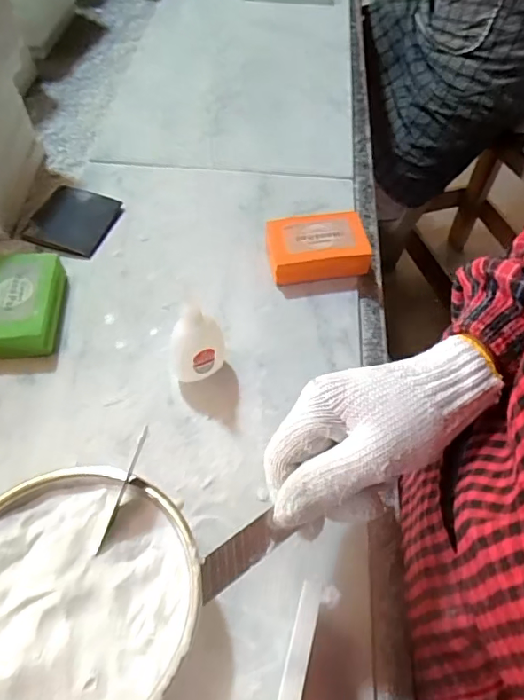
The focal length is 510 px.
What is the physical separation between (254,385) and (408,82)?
0.88 metres

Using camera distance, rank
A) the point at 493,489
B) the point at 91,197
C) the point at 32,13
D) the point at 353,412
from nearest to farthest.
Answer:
the point at 493,489, the point at 353,412, the point at 91,197, the point at 32,13

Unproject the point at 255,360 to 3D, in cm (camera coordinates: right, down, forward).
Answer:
(-0.5, 0.9, 44.1)

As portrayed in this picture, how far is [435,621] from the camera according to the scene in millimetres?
288

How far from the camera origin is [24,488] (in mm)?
329

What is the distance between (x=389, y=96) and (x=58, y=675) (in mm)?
1158

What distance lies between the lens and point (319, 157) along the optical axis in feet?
2.00

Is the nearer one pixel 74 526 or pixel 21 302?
pixel 74 526

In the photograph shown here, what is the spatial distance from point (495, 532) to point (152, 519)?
20.2 centimetres

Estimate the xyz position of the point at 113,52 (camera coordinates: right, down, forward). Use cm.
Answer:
(-22.3, -45.0, 78.1)

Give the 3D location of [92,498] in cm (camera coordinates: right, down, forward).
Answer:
(-10.6, 9.3, 33.2)

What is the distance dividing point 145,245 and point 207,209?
7.9cm

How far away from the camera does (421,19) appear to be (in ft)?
3.23

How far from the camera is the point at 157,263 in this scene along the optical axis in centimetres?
50.2

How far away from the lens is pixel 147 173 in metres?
0.59

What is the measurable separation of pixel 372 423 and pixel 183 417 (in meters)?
0.19

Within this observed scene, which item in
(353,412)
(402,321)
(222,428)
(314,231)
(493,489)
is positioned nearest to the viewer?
(493,489)

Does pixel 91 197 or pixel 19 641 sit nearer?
pixel 19 641

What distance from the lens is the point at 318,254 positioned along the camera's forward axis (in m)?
0.47

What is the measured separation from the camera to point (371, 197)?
585mm

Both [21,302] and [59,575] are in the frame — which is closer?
[59,575]

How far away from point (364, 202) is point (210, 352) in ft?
0.93

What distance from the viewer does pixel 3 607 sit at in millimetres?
292
